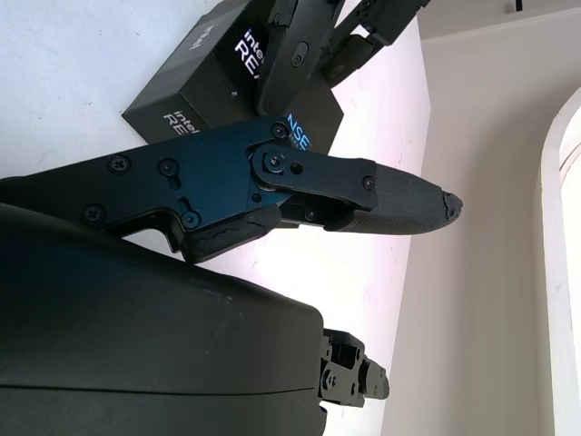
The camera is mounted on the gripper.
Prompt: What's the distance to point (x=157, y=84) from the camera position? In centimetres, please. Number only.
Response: 17.1

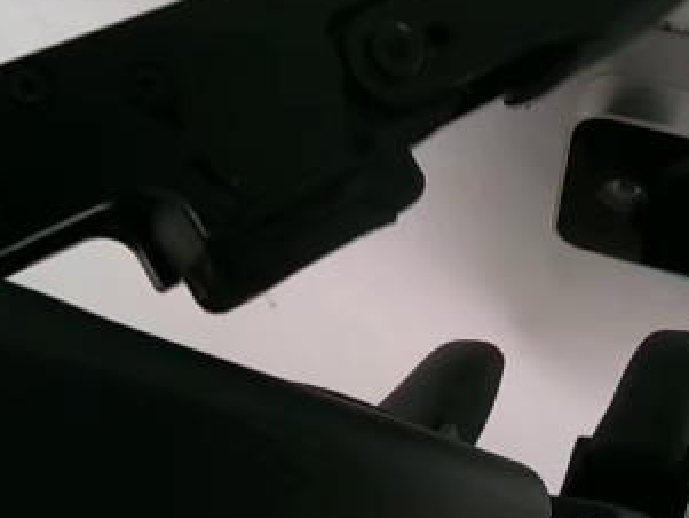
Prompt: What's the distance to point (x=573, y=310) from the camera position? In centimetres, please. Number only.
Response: 23.1

